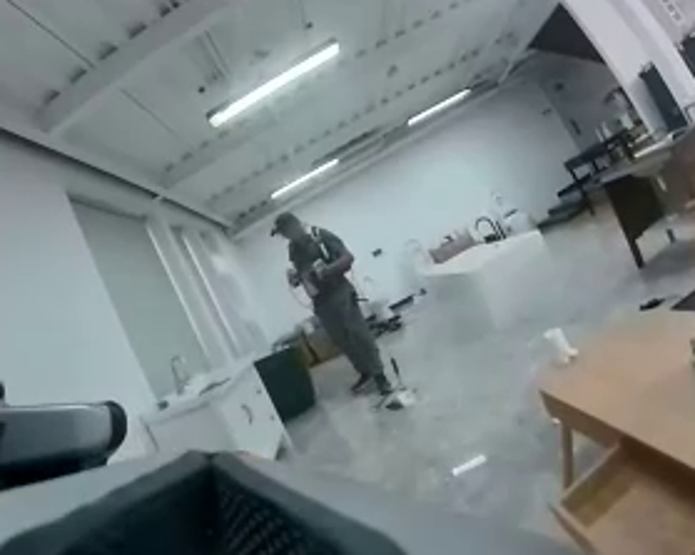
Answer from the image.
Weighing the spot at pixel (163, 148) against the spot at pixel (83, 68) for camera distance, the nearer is the spot at pixel (83, 68).
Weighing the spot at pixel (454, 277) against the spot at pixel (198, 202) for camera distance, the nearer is the spot at pixel (454, 277).
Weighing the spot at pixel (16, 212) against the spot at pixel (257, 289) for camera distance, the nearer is the spot at pixel (16, 212).
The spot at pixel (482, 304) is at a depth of 3.4 m.
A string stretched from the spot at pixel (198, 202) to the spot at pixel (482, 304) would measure 3.5 m.
